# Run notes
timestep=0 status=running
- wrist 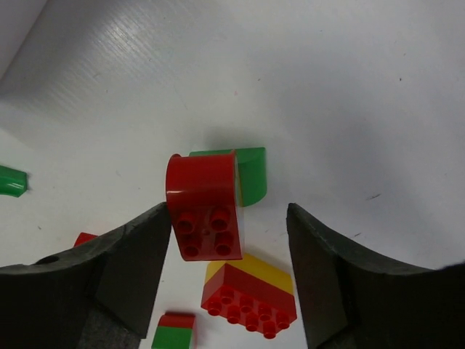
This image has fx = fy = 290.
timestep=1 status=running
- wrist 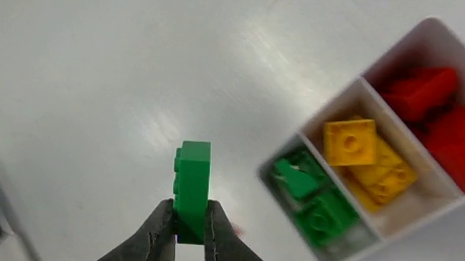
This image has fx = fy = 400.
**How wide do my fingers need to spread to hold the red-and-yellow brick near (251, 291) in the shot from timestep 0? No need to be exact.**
5 centimeters

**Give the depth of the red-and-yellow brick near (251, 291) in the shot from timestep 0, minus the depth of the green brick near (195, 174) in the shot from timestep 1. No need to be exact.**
7 centimeters

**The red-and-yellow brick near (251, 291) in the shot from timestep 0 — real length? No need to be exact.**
7 centimeters

